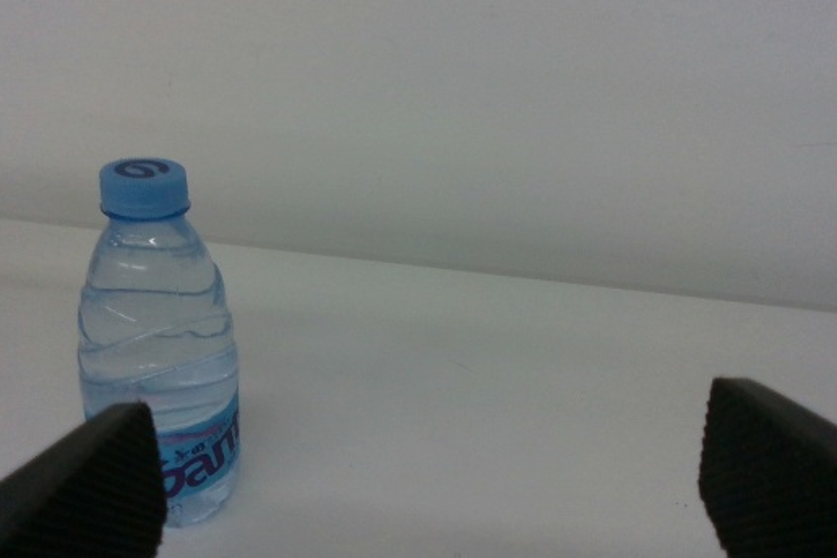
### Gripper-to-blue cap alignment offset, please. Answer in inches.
4.0 left, 0.2 up

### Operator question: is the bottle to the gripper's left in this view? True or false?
true

